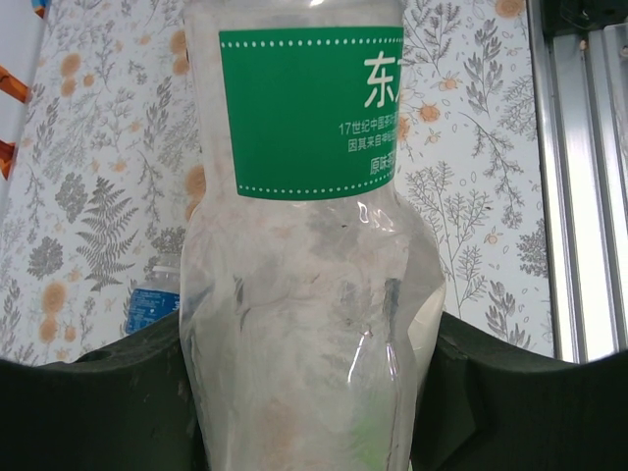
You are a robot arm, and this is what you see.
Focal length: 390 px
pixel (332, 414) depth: 77 millimetres
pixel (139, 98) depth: 532 millimetres
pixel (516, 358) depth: 73 millimetres
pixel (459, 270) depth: 363 millimetres
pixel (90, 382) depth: 51 millimetres
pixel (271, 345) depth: 75 millimetres
